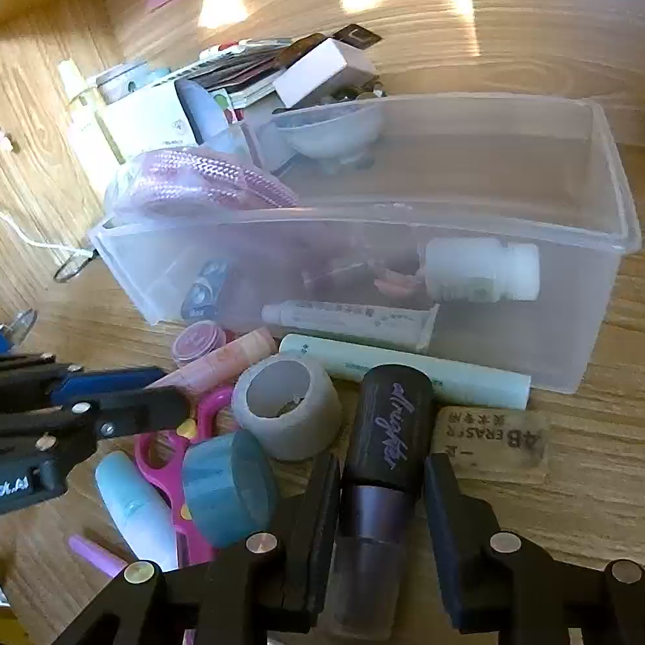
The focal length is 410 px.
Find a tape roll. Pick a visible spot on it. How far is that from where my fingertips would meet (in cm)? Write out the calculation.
Where the fingertips would meet: pixel (380, 481), depth ≈ 12.9 cm
Tape roll: pixel (285, 398), depth ≈ 15.4 cm
Ahead = object depth - fingertip depth = 15.4 - 12.9 = 2.5 cm
Right of the fingertips ≈ -3.7 cm
Down from the fingertips ≈ -2.5 cm
Straight-line distance = √(ahead² + right² + down²) = √(2.5² + (-3.7)² + (-2.5)²) = 5.1 cm
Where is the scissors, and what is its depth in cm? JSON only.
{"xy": [194, 549], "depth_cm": 11.8}
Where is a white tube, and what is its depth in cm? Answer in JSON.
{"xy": [376, 325], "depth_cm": 16.0}
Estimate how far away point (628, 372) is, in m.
0.144
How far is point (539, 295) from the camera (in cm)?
11.5
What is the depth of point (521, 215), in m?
0.229
